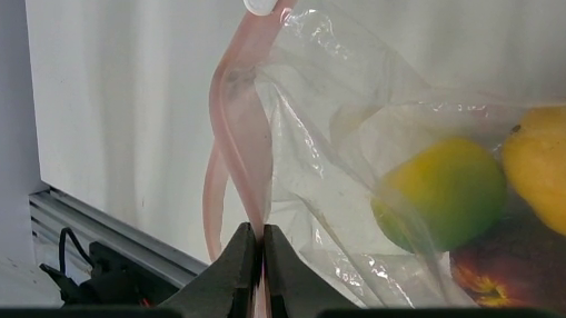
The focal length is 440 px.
The span of the green-yellow fruit at <450, 188> from edge to edge is 8.0 cm.
